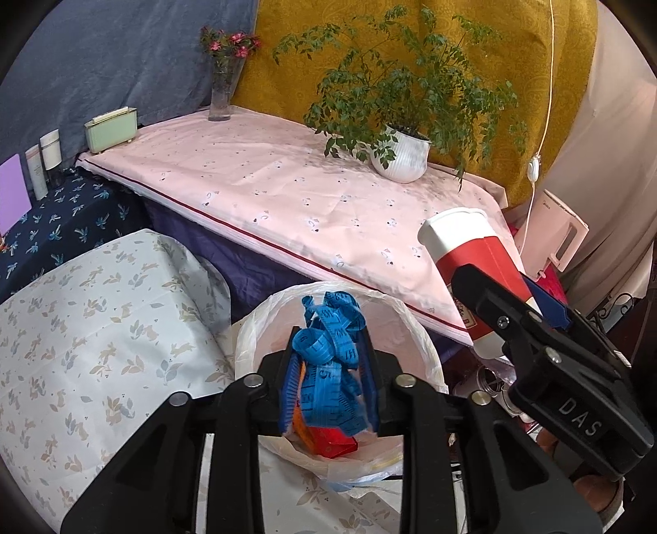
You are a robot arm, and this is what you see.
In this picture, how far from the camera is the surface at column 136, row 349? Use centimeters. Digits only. 21.8
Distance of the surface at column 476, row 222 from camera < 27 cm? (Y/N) Y.
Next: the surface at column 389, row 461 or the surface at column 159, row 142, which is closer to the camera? surface at column 389, row 461
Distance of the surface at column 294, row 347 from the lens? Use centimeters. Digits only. 9.5
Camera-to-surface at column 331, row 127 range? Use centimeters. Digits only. 53.4
